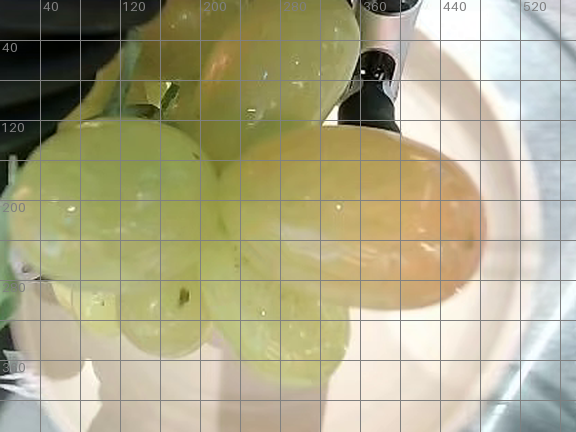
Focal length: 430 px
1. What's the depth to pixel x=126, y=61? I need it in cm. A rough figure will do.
8 cm
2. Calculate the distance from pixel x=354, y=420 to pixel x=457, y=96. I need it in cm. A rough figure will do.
13 cm
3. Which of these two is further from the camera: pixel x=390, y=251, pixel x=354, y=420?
Pixel x=354, y=420
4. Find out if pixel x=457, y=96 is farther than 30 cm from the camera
No
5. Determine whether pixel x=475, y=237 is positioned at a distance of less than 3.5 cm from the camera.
No
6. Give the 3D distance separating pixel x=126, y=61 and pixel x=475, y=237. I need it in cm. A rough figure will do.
7 cm
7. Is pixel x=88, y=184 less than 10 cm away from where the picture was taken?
Yes
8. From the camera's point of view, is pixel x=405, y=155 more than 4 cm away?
Yes
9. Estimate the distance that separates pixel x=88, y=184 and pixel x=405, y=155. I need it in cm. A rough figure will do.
5 cm
